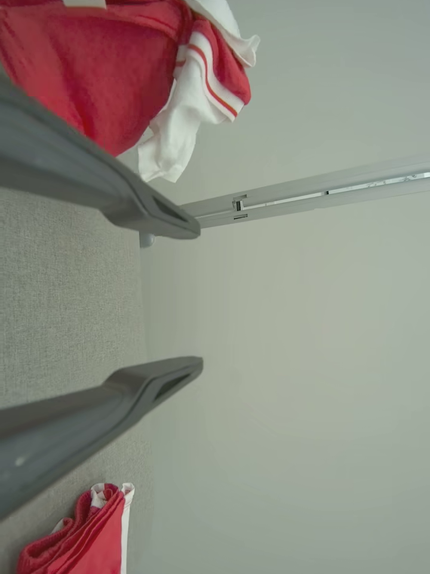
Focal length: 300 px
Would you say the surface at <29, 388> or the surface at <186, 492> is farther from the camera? The surface at <186, 492> is the farther one.
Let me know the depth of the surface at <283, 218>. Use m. Roughly 0.709 m.
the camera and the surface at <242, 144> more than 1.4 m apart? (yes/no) no
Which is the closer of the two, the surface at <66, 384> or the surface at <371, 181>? Looks like the surface at <66, 384>.
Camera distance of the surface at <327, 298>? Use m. About 0.665 m from the camera.
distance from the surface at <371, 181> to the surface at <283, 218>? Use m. 0.210 m
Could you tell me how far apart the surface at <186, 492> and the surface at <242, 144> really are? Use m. approx 0.891 m
